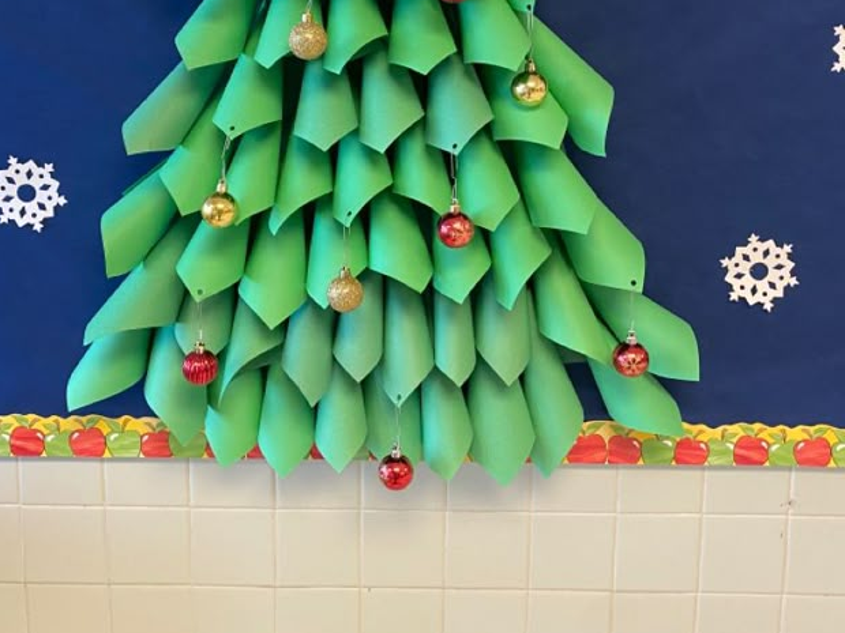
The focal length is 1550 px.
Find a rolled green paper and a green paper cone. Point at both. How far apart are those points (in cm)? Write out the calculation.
Rolled green paper: pixel (386, 102), depth ≈ 191.6 cm
Green paper cone: pixel (285, 424), depth ≈ 202.5 cm
Gap in the image plane ≈ 44.0 cm
Depth gap = 202.5 - 191.6 = 10.9 cm
Total distance = √(gap in the image plane² + depth gap²) = √(44.0² + 10.9²) = 45.3 cm
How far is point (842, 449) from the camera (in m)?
2.13
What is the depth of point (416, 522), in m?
2.17
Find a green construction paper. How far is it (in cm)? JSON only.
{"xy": [575, 89], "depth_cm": 193.3}
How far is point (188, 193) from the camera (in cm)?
194.9
